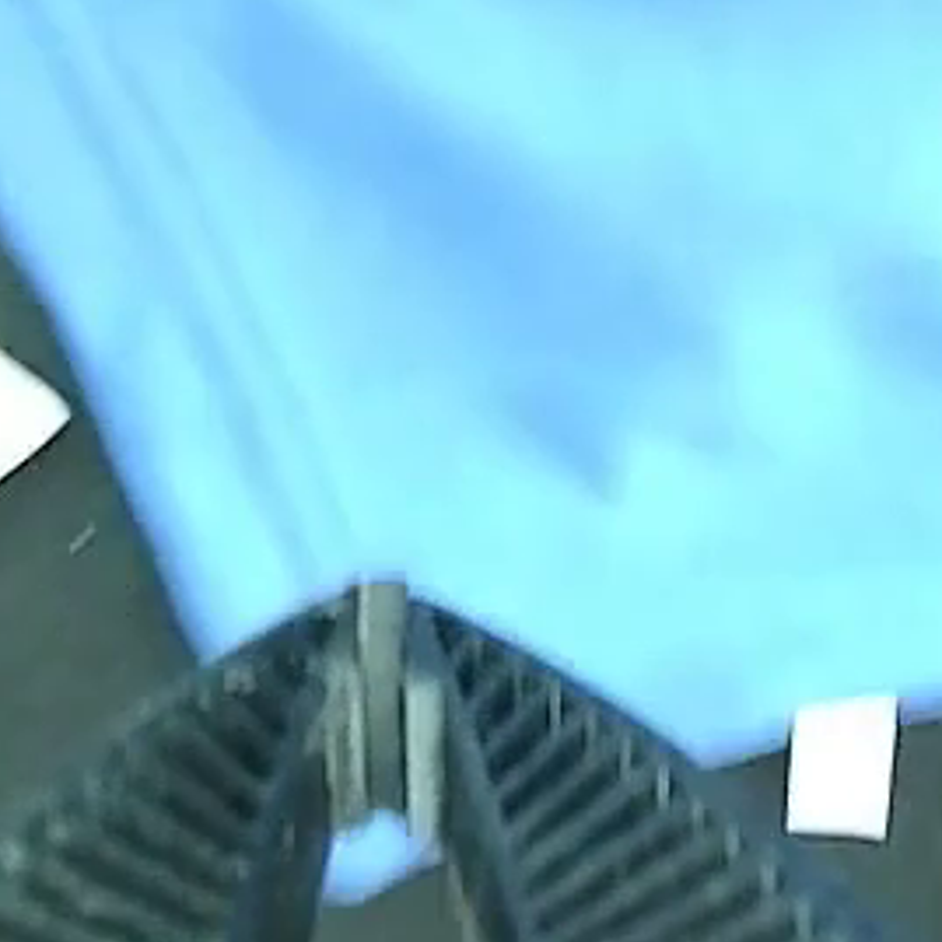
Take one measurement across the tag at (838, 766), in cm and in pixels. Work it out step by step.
True span ≈ 1.4 cm
Opposite edges: (788, 762), (896, 772)
Span in pixels = √((896 − 788)² + (772 − 762)²) = 108 px
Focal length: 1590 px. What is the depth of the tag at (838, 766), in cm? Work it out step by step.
Distance = focal length × true span ÷ span in pixels = 1590 × 1.4 ÷ 108 = 20.6 cm
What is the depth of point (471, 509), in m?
0.201
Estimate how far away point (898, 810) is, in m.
0.210
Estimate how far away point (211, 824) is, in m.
0.101
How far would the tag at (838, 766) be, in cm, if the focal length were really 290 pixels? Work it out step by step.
Distance = focal length × true span ÷ span in pixels = 290 × 1.4 ÷ 108 = 3.8 cm
